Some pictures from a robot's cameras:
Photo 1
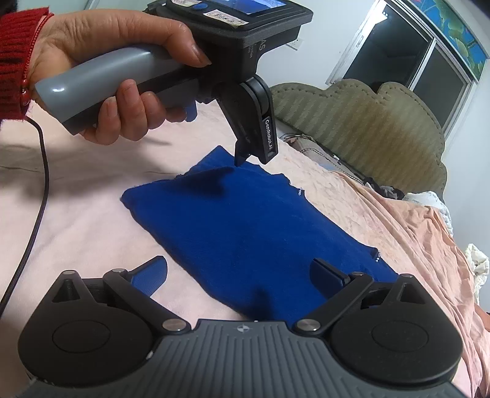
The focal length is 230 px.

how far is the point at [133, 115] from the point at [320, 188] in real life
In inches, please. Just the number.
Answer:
18.1
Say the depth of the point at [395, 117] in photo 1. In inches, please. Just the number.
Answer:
49.2
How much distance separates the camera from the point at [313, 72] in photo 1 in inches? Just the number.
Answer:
49.5
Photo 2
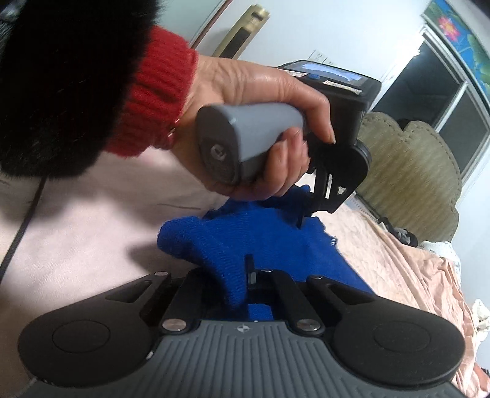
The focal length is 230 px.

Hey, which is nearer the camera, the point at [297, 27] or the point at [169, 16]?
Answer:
point at [169, 16]
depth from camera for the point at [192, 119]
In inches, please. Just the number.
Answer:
4.3
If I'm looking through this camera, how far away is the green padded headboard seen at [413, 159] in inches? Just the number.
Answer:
47.7
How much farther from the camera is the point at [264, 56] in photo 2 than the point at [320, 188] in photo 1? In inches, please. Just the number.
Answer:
27.5
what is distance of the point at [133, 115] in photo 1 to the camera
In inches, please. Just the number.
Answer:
5.2
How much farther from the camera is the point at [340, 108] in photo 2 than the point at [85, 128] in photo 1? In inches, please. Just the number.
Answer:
1.3
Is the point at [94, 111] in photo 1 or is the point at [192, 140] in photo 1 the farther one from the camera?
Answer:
point at [192, 140] in photo 1
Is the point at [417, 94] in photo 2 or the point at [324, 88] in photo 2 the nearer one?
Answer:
point at [324, 88] in photo 2
